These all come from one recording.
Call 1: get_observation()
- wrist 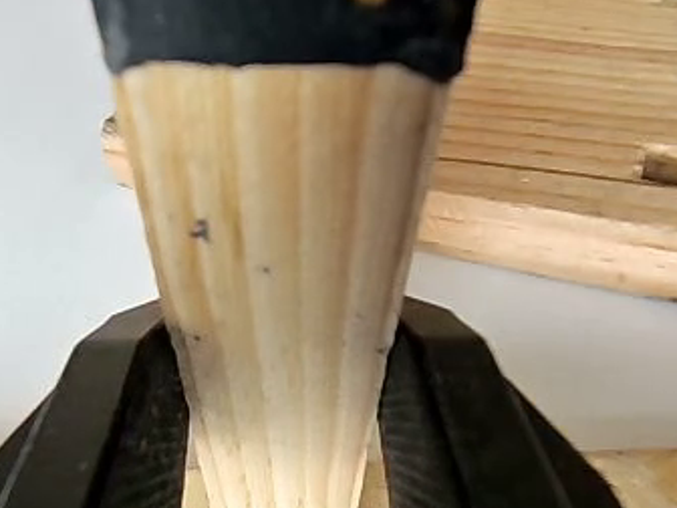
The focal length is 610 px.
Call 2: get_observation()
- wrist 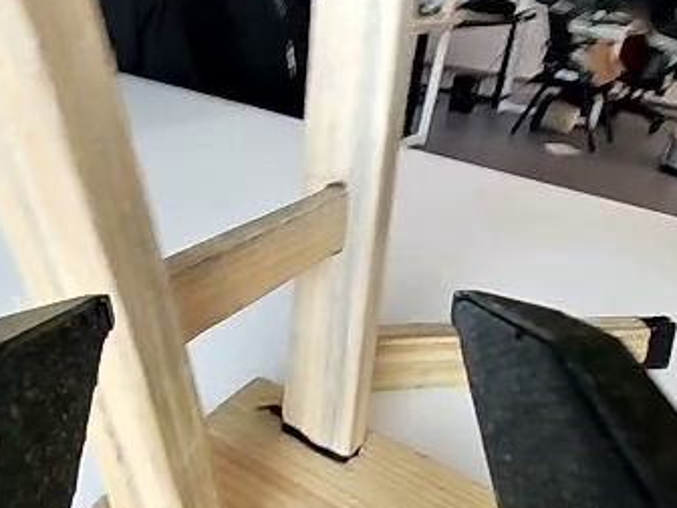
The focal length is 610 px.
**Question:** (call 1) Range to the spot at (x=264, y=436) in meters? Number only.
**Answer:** 0.084

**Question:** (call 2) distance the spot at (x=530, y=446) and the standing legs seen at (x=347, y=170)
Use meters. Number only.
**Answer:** 0.170

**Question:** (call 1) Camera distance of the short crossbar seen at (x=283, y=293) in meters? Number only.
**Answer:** 0.065

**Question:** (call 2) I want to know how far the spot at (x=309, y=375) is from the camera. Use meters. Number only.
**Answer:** 0.259

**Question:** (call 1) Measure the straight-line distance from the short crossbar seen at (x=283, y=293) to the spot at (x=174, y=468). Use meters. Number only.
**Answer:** 0.032

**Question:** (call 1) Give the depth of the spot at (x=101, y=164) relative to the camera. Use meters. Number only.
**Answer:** 0.199

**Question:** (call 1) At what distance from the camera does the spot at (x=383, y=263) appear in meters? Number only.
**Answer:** 0.064

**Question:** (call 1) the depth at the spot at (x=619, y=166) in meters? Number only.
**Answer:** 0.163

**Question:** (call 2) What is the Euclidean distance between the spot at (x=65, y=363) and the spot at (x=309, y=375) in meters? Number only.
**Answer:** 0.184

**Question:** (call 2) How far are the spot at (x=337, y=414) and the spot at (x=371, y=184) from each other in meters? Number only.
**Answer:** 0.098

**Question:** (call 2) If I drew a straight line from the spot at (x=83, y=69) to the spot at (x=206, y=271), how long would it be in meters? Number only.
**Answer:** 0.068

